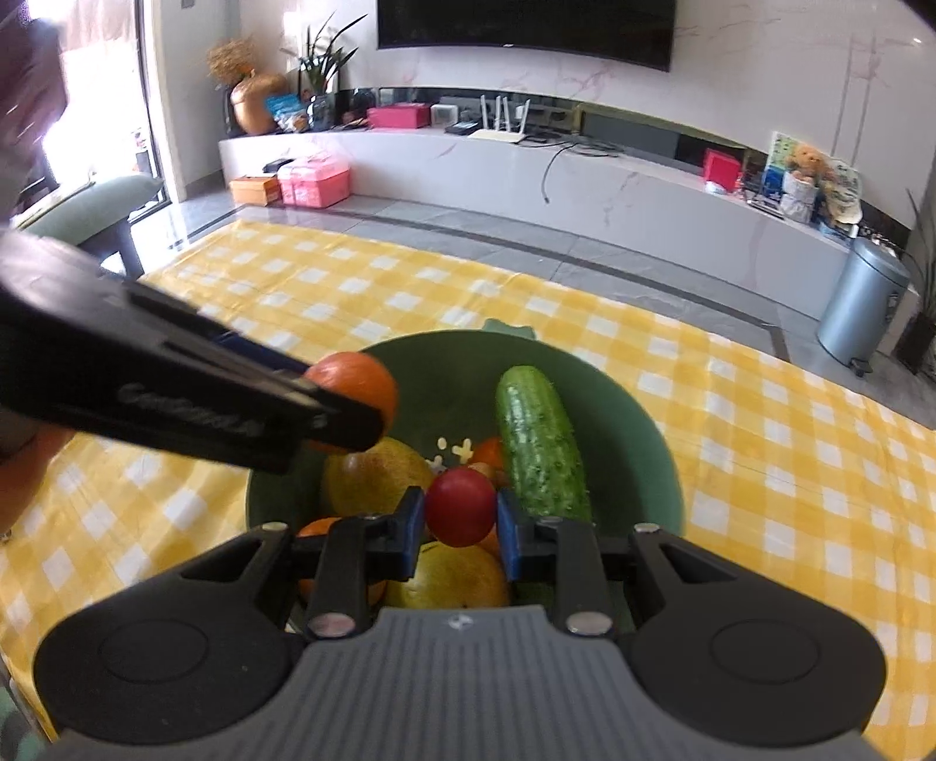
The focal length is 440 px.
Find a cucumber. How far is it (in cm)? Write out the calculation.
Pixel: (541, 442)
Endpoints: (503, 456), (576, 438)
Apparent span = √((576 − 503)² + (456 − 438)²) = 75 px
True span ≈ 3.6 cm
Depth = focal length × true span / apparent span = 440 × 3.6 / 75 = 21.1 cm
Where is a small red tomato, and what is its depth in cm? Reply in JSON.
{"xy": [459, 507], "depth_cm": 12.8}
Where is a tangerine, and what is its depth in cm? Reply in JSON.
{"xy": [360, 381], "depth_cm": 17.1}
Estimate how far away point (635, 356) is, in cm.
37.2
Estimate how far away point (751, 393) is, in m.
0.340
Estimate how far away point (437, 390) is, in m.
0.265
